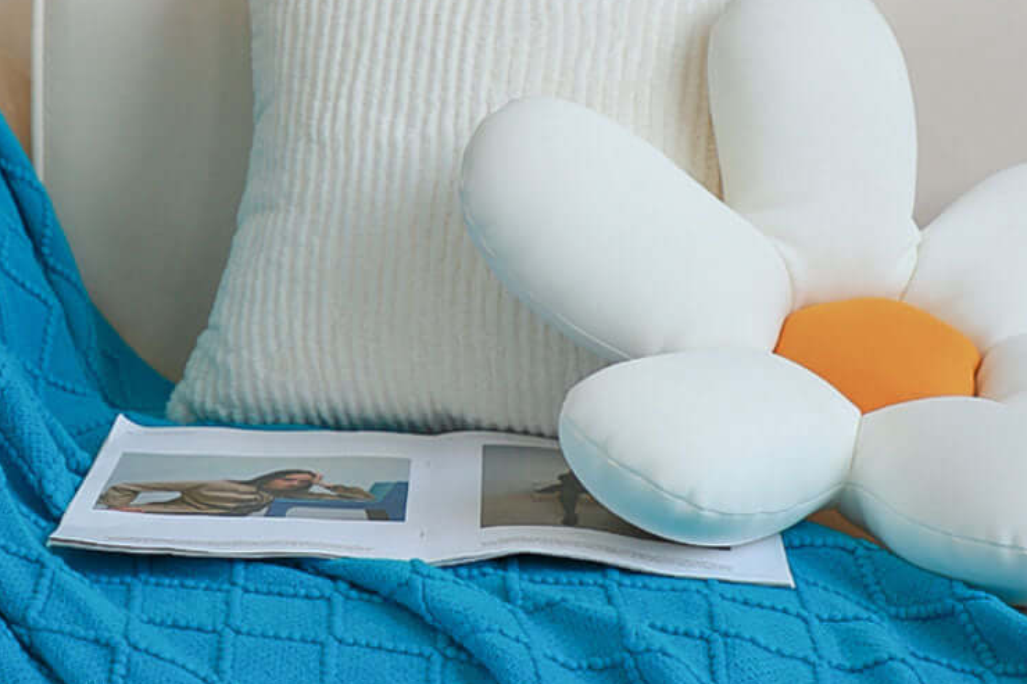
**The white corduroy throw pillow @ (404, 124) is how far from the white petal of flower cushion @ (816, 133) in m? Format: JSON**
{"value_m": 0.3}

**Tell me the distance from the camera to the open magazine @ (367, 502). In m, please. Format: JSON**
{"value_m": 1.4}

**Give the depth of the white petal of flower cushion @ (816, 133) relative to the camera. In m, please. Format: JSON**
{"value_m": 1.5}

